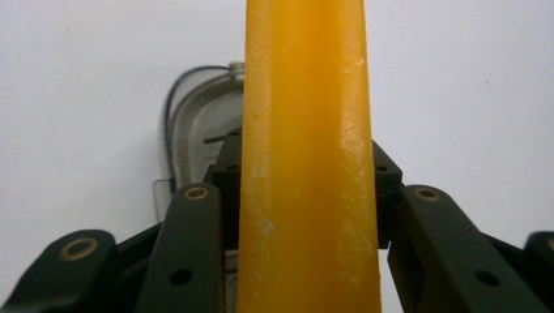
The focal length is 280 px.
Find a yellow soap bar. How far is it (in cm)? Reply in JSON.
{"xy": [309, 264], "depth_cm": 6.8}
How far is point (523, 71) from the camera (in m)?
0.263
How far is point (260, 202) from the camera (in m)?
0.071
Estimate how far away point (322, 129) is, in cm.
7.3
